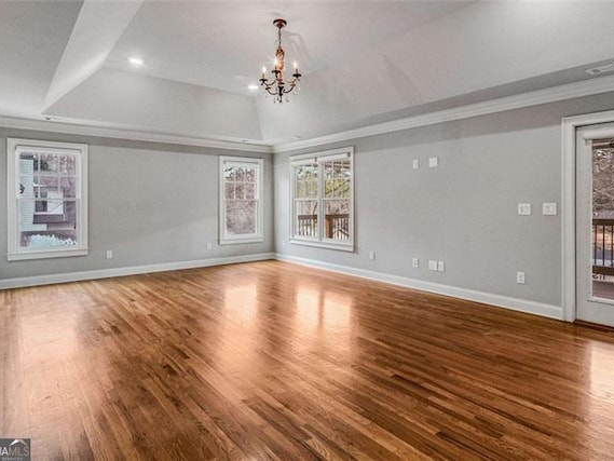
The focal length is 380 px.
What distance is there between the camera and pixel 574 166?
3.97 m

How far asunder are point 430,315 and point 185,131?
4987 mm

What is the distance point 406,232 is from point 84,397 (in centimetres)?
451

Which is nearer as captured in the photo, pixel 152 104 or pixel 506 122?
pixel 506 122

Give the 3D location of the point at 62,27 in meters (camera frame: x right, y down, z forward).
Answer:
(-1.67, -1.38, 2.61)

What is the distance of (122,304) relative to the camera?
15.6 ft

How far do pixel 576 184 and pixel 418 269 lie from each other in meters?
2.26

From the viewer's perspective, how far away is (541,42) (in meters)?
3.41

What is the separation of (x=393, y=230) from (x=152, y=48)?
406cm

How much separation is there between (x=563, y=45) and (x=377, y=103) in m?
2.25

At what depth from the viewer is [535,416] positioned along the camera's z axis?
2.22 metres

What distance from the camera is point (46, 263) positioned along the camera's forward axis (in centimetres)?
599

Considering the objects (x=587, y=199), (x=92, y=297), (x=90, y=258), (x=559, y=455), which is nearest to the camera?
(x=559, y=455)

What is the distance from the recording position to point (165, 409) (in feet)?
7.66

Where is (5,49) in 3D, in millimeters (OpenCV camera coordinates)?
(-2350, -1415, 2994)

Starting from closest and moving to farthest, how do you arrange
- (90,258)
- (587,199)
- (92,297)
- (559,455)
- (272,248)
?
(559,455) → (587,199) → (92,297) → (90,258) → (272,248)

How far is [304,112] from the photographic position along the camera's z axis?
616 centimetres

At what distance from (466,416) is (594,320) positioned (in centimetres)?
263

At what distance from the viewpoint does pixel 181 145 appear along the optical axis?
724 centimetres

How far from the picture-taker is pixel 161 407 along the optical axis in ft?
7.74

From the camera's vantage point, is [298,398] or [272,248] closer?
[298,398]

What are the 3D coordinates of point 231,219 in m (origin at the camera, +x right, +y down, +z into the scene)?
(-1.60, -0.23, 8.08)
